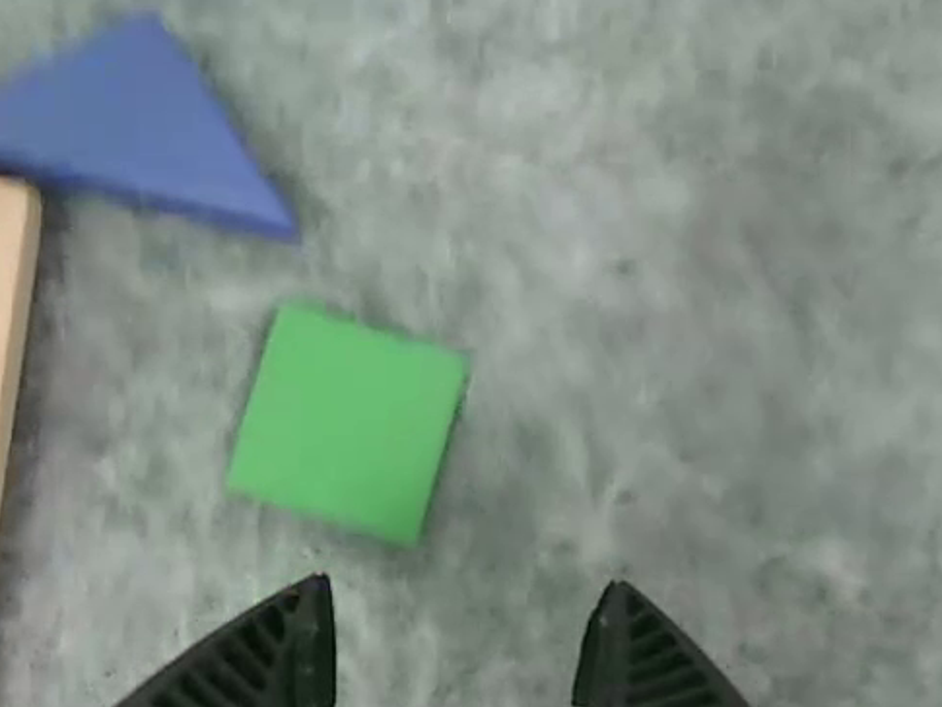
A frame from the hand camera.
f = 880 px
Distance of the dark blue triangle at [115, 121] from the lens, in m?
0.159 m.
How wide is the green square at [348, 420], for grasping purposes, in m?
0.037 m.
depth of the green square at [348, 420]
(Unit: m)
0.161 m.
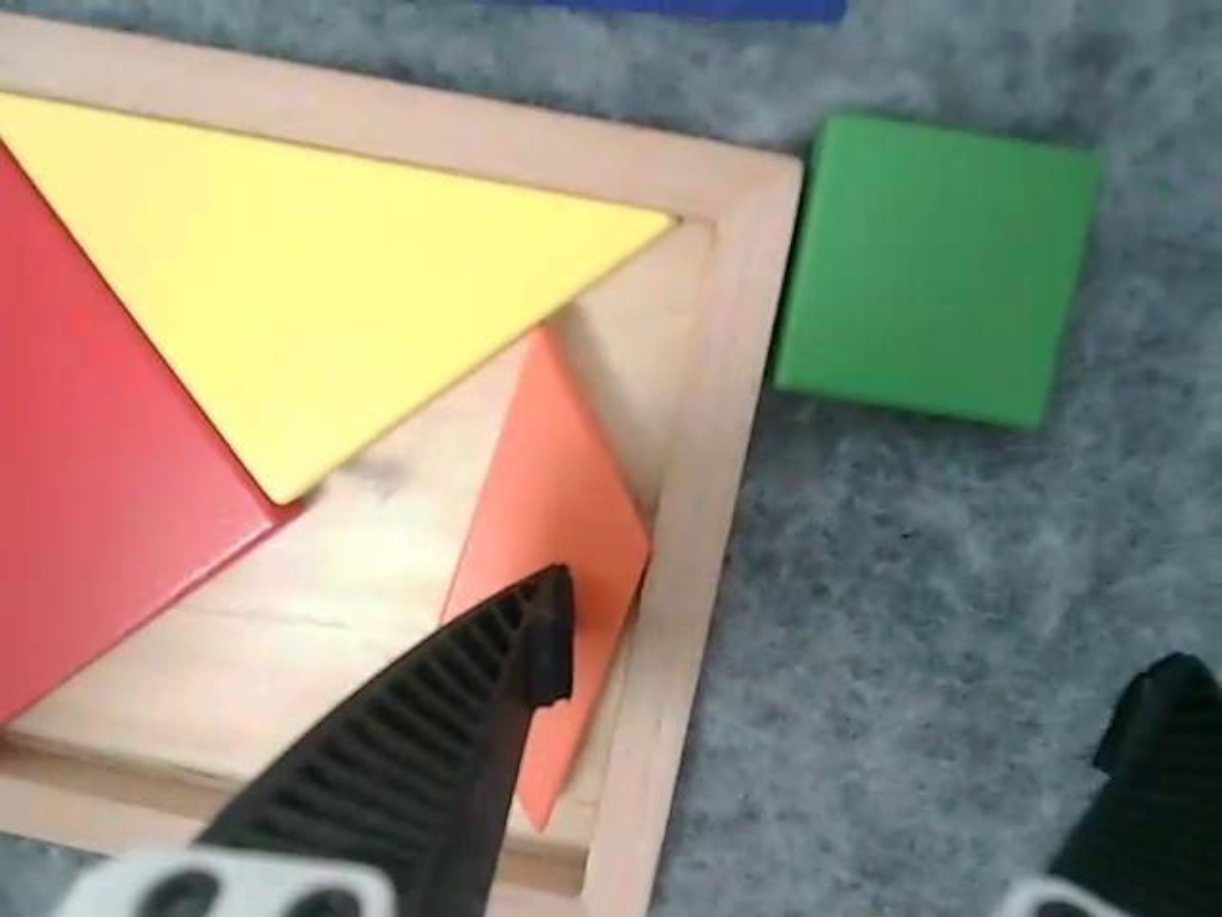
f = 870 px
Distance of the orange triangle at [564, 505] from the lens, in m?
0.135 m.
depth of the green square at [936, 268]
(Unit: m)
0.113 m.
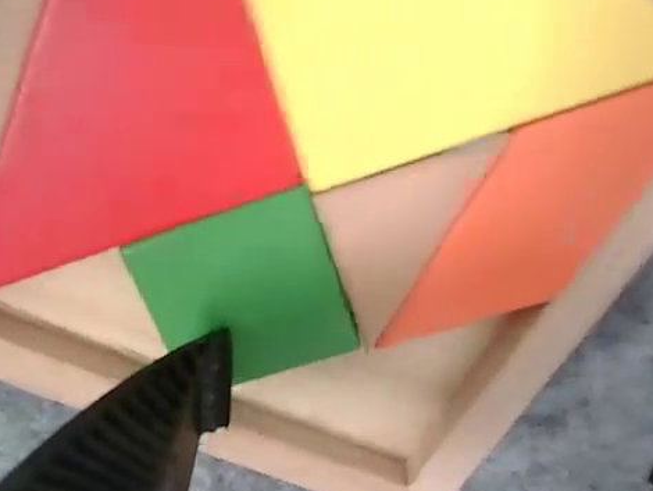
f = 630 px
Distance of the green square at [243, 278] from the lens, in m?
0.120 m.
